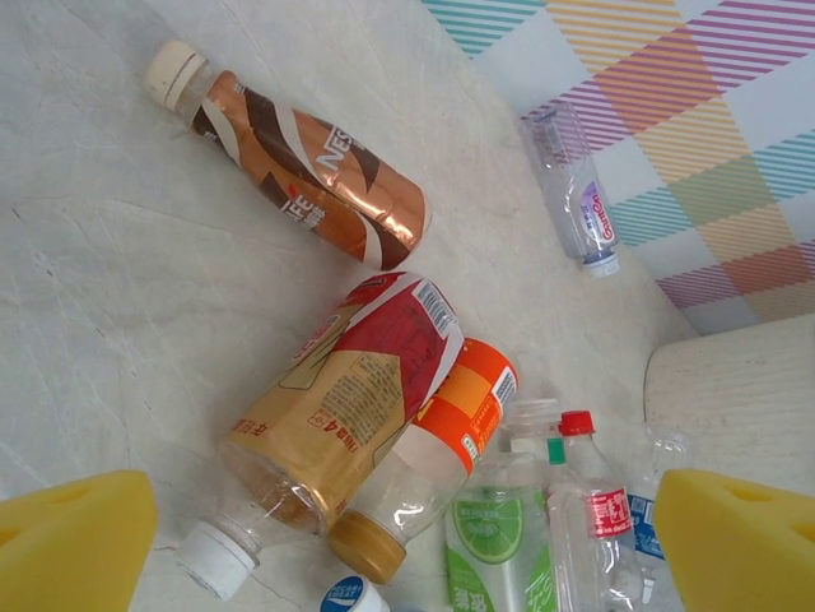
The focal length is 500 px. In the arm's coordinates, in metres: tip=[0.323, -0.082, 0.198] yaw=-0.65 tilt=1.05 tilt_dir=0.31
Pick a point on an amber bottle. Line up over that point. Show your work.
Amber bottle: pixel (350, 395)
Going straight down, the gripper lands at: (111, 491)
Error right in the picture: about 0.077 m
Error up in the picture: about 0.041 m
Picture right, in the arm's axes = (cos(yaw), sin(yaw)) = (cos(-0.65), sin(-0.65)) = (0.796, -0.605)
Picture up, in the arm's axes = (-sin(yaw), cos(yaw)) = (0.605, 0.796)
Move = error right * picture right + error up * picture up = 0.077 * (0.796, -0.605) + 0.041 * (0.605, 0.796) = (0.086, -0.014) m
Goal = tip + move = (0.323, -0.082) + (0.086, -0.014) = (0.409, -0.096) m
Distance to move = sqrt(0.086^2 + (-0.014)^2) = 0.087 m
Already lined up (within 0.02 m)? 0.087 >= 0.02, so no
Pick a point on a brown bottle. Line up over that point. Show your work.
Brown bottle: pixel (306, 166)
Going straight down, the gripper lands at: (111, 491)
Error right in the picture: about 0.052 m
Error up in the picture: about 0.159 m
Picture right, in the arm's axes = (cos(yaw), sin(yaw)) = (cos(-0.65), sin(-0.65)) = (0.796, -0.605)
Picture up, in the arm's axes = (-sin(yaw), cos(yaw)) = (0.605, 0.796)
Move = error right * picture right + error up * picture up = 0.052 * (0.796, -0.605) + 0.159 * (0.605, 0.796) = (0.138, 0.095) m
Goal = tip + move = (0.323, -0.082) + (0.138, 0.095) = (0.461, 0.013) m
Distance to move = sqrt(0.138^2 + 0.095^2) = 0.168 m
Already lined up (within 0.02 m)? 0.168 >= 0.02, so no
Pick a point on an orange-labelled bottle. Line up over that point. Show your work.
Orange-labelled bottle: pixel (447, 427)
Going straight down, the gripper lands at: (111, 491)
Error right in the picture: about 0.153 m
Error up in the picture: about 0.032 m
Picture right, in the arm's axes = (cos(yaw), sin(yaw)) = (cos(-0.65), sin(-0.65)) = (0.796, -0.605)
Picture up, in the arm's axes = (-sin(yaw), cos(yaw)) = (0.605, 0.796)
Move = error right * picture right + error up * picture up = 0.153 * (0.796, -0.605) + 0.032 * (0.605, 0.796) = (0.141, -0.067) m
Goal = tip + move = (0.323, -0.082) + (0.141, -0.067) = (0.464, -0.149) m
Distance to move = sqrt(0.141^2 + (-0.067)^2) = 0.156 m
Already lined up (within 0.02 m)? 0.156 >= 0.02, so no
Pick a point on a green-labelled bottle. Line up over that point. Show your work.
Green-labelled bottle: pixel (490, 548)
Going straight down, the gripper lands at: (111, 491)
Error right in the picture: about 0.201 m
Error up in the picture: about -0.036 m
Picture right, in the arm's axes = (cos(yaw), sin(yaw)) = (cos(-0.65), sin(-0.65)) = (0.796, -0.605)
Picture up, in the arm's axes = (-sin(yaw), cos(yaw)) = (0.605, 0.796)
Move = error right * picture right + error up * picture up = 0.201 * (0.796, -0.605) + (-0.036) * (0.605, 0.796) = (0.138, -0.150) m
Goal = tip + move = (0.323, -0.082) + (0.138, -0.150) = (0.461, -0.232) m
Distance to move = sqrt(0.138^2 + (-0.150)^2) = 0.204 m
Already lined up (within 0.02 m)? 0.204 >= 0.02, so no
